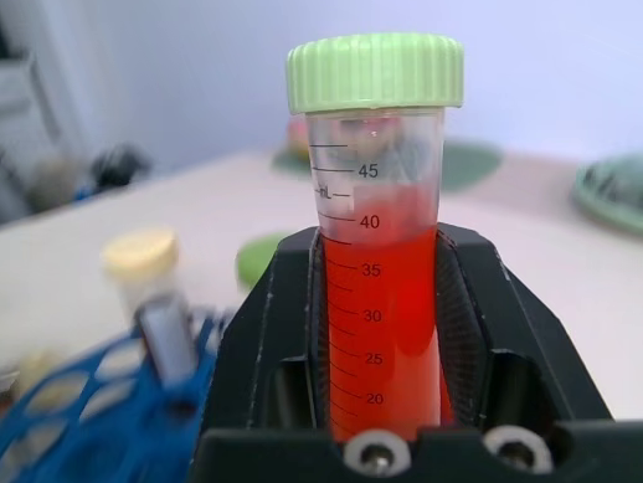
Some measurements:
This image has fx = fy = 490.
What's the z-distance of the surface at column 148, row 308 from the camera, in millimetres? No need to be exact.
Roughly 229 mm

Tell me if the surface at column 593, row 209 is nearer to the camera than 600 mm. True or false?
True

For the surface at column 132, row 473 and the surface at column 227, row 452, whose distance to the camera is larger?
The surface at column 132, row 473

